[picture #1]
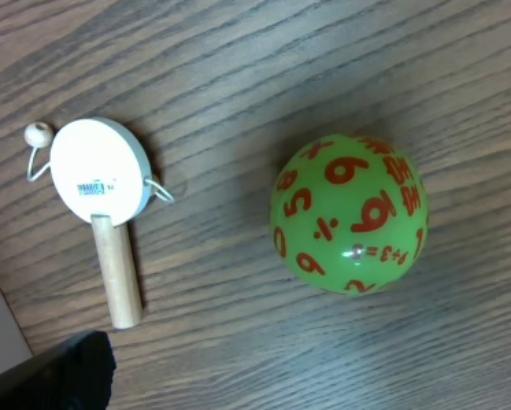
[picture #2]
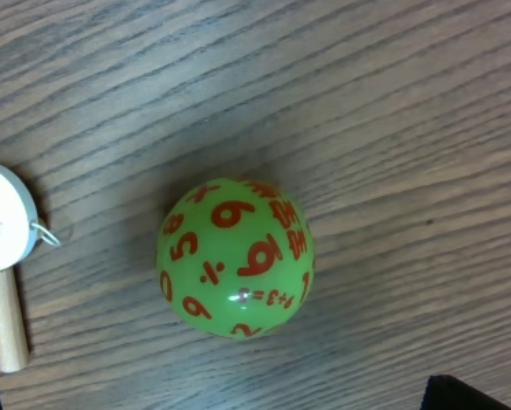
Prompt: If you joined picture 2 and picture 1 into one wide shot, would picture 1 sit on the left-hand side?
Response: yes

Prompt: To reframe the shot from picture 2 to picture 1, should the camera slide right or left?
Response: left

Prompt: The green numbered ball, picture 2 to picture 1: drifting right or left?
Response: right

